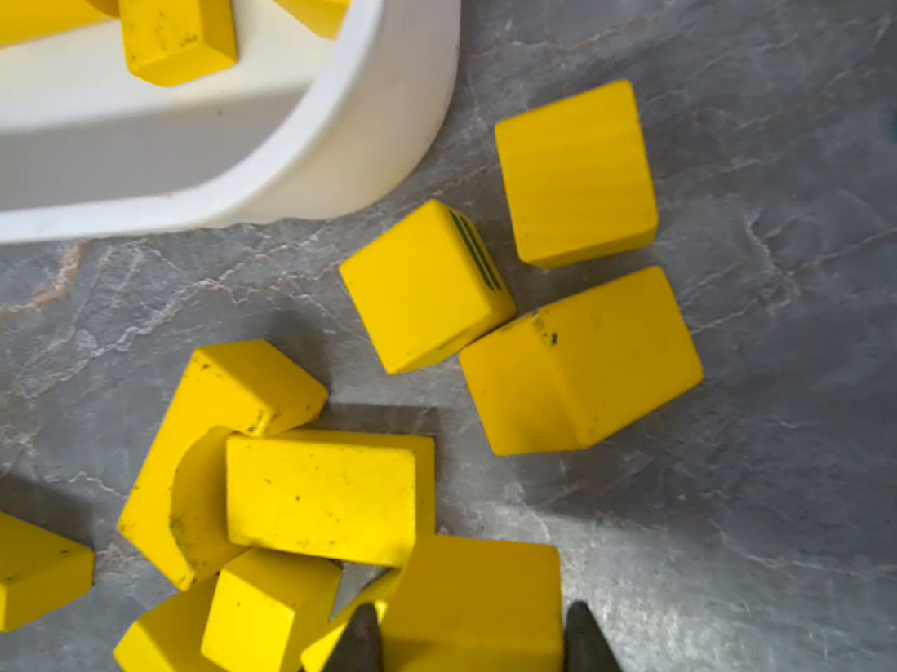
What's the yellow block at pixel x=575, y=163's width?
I'd estimate 29 millimetres.

